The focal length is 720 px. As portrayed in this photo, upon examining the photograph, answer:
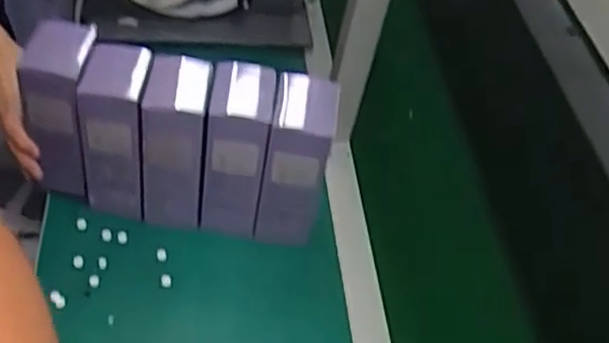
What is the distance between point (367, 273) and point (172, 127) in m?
0.404

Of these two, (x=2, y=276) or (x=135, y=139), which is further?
(x=135, y=139)

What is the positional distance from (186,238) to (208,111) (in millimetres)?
177

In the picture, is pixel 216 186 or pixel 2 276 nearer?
pixel 2 276

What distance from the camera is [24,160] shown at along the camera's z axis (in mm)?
797

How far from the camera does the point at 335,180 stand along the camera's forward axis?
97.4 cm

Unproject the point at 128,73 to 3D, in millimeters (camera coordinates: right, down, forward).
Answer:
(-184, -102, 739)

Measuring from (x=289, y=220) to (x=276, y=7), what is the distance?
1.645ft

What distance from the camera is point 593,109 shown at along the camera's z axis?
115.1 centimetres

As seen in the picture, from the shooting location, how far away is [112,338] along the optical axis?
29.67 inches

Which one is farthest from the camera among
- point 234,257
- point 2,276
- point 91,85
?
point 234,257

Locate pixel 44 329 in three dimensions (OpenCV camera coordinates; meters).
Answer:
(-0.157, 0.095, 0.429)

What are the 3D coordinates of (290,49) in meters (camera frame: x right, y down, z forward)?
(-0.022, -0.184, 1.088)

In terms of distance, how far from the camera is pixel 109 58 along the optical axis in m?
0.754

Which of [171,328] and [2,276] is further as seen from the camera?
[171,328]

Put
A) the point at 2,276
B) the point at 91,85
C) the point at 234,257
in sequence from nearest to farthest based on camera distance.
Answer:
the point at 2,276 → the point at 91,85 → the point at 234,257

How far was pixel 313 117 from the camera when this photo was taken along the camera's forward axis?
825 mm

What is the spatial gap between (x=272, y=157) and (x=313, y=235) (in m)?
0.116

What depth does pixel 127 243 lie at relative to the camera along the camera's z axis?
0.822 metres

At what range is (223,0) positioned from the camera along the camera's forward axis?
1056 millimetres

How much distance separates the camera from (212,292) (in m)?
0.803

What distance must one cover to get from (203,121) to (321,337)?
26.2 centimetres

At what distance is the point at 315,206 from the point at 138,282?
21.6 centimetres
